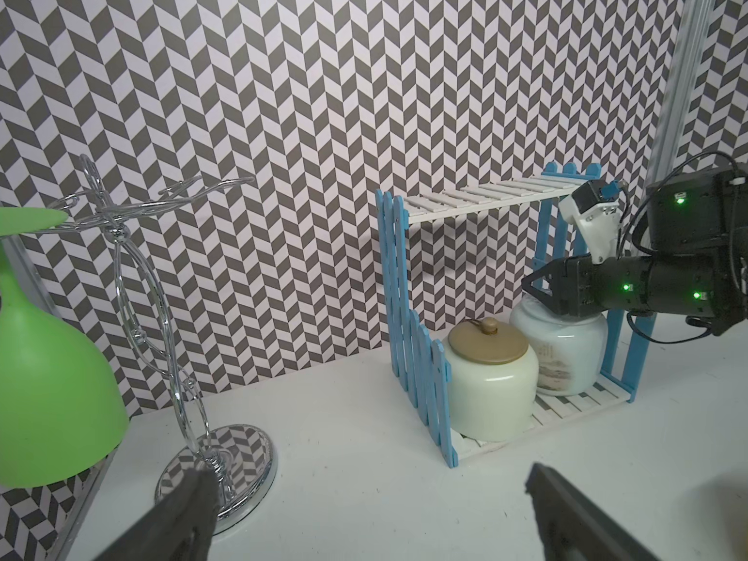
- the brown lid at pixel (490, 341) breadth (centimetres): 5.8
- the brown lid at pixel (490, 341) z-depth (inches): 16.0
